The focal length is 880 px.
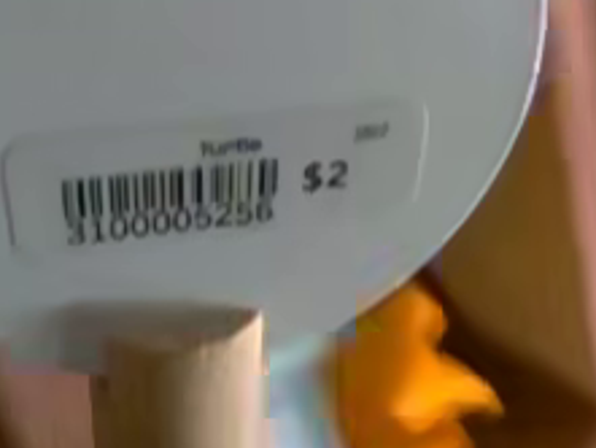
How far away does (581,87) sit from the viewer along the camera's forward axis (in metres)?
0.303

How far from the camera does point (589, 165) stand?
0.318 metres

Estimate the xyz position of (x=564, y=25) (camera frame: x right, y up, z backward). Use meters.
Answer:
(0.082, 0.062, -0.285)

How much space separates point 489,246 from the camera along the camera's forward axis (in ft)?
1.157

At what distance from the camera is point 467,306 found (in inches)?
14.79

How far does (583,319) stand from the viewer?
34.3cm

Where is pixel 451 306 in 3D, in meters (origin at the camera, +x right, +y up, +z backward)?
(0.063, -0.035, -0.381)

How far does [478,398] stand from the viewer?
32.4cm

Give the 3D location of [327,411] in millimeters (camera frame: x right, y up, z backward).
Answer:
(8, -53, -253)

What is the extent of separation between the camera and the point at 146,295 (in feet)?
0.243

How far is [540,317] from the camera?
0.355 meters

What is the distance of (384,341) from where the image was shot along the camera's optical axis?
29.9cm

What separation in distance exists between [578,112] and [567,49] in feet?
0.079
